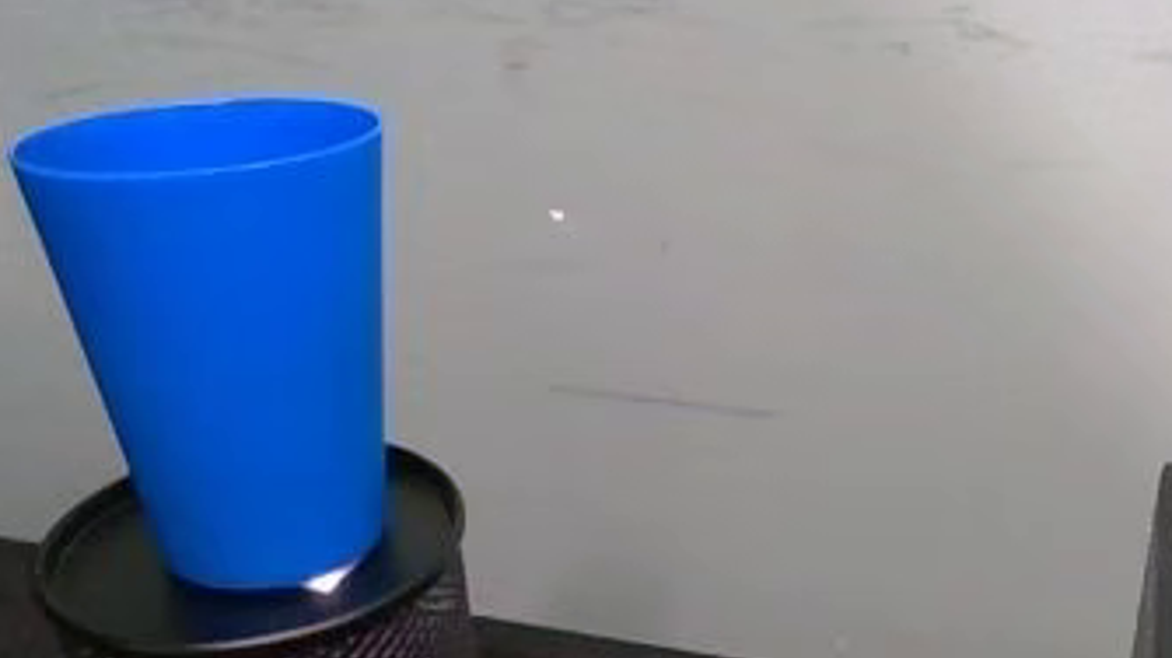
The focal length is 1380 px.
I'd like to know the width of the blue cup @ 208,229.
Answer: Approximately 50 mm
